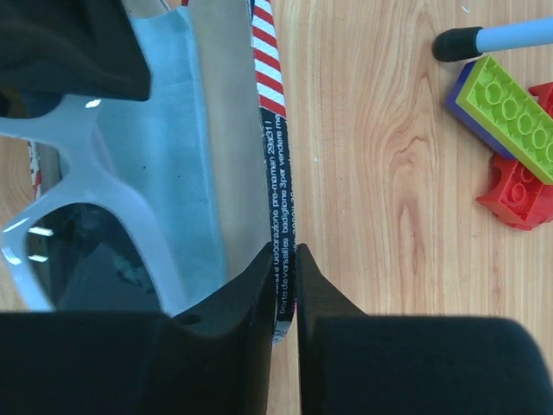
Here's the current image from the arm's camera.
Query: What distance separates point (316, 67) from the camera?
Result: Approximately 8.2 inches.
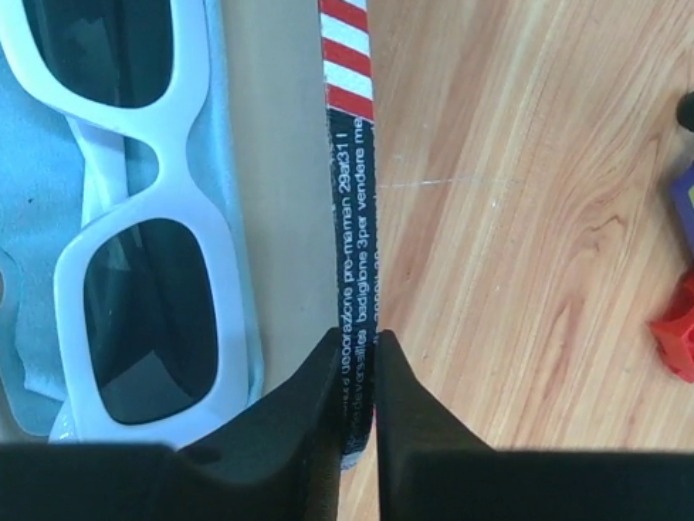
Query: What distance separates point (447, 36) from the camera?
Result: Approximately 8.0 inches.
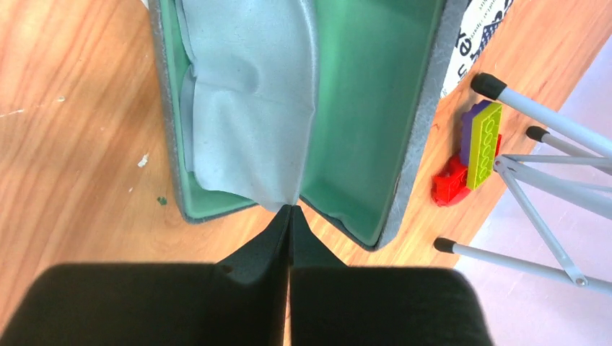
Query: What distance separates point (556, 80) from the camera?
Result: Approximately 17.4 inches.
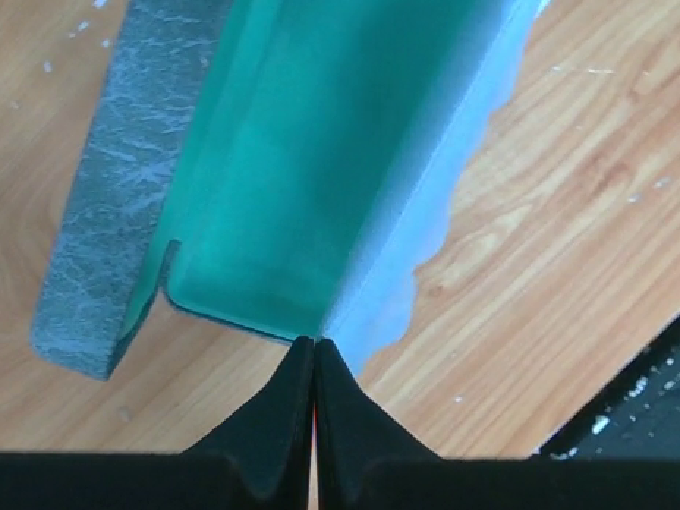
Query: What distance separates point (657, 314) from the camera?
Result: Approximately 9.2 inches.
